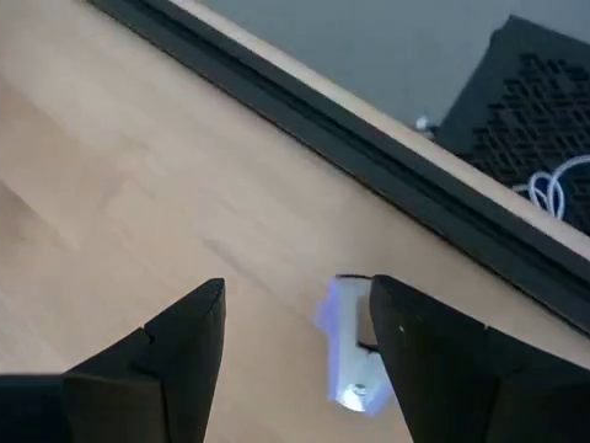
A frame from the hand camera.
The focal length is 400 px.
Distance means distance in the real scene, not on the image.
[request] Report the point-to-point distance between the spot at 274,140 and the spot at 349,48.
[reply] Approx. 96.0 cm.
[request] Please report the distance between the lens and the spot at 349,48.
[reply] Approx. 104.6 cm.
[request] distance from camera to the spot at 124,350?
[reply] Approx. 6.3 cm.
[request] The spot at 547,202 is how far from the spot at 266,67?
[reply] Approx. 35.2 cm.
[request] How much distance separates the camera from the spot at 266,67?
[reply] Approx. 18.2 cm.
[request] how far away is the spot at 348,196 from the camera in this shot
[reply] Approx. 18.0 cm.
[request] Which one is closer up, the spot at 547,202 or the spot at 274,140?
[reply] The spot at 274,140.
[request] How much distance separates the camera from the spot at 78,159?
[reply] Approx. 20.7 cm.
